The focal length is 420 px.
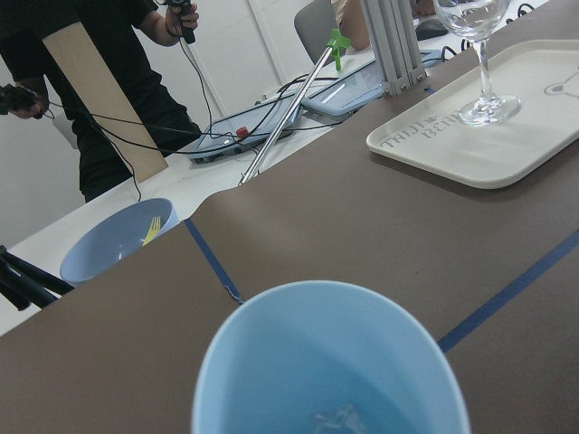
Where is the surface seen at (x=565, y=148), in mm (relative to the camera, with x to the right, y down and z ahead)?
(264, -68, 400)

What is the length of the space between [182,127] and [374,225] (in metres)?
1.217

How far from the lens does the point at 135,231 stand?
738 millimetres

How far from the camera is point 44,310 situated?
54.7cm

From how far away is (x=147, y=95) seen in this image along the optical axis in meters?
1.480

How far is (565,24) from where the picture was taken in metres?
0.632

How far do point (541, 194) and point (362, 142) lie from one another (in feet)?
0.851

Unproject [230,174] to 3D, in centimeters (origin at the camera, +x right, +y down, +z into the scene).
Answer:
(-13.3, -10.1, 93.6)

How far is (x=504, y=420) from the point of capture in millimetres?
234

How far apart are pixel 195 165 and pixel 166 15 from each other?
547 mm

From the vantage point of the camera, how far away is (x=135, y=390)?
1.210 feet

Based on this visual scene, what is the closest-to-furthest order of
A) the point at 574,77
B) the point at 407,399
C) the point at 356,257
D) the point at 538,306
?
the point at 407,399 → the point at 538,306 → the point at 356,257 → the point at 574,77

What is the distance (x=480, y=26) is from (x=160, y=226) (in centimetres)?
55.6

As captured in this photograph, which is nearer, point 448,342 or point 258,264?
point 448,342

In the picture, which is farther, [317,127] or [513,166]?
[317,127]

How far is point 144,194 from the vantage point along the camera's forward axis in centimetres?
104.7

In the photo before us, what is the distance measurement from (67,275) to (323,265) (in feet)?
1.420

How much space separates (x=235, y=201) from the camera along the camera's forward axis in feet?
1.915

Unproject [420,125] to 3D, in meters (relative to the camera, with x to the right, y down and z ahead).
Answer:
(0.169, -0.122, 0.546)

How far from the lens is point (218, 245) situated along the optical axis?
507 millimetres

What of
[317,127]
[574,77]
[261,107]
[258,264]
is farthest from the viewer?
[261,107]

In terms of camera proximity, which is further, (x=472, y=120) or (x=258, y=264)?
(x=472, y=120)

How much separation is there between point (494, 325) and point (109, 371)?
34.1cm
